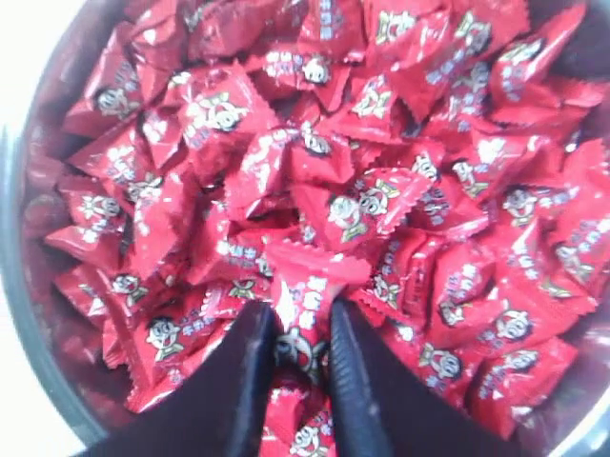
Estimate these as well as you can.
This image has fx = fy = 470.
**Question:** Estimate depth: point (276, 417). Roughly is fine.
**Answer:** 176 mm

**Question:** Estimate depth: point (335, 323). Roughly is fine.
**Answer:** 105 mm

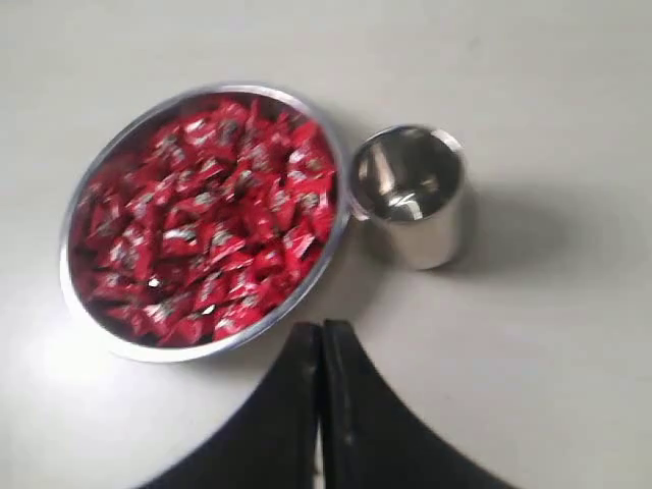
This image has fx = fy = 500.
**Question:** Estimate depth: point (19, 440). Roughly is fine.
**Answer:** 358 mm

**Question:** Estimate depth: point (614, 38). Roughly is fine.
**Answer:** 371 mm

